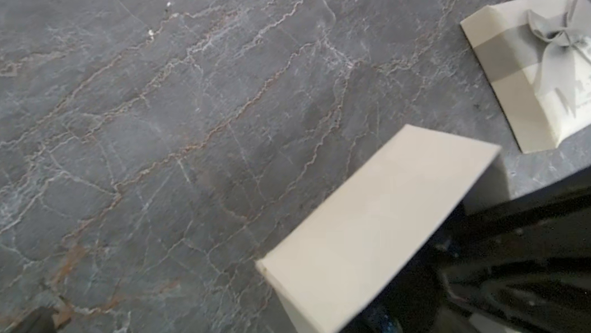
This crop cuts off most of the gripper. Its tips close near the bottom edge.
### What is the current distance between the fingertips and the bow-printed lid at (549, 67), in millimetres? Format: JSON
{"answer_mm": 193}

### Looking at the image, how far left or right of the fingertips is the box at (368, 229), in millimetres? Format: JSON Positive means right.
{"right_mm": 34}

### What is the forward (approach-axis) distance from the jaw tips to the box at (368, 229), in millimetres? Format: JSON
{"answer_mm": 17}

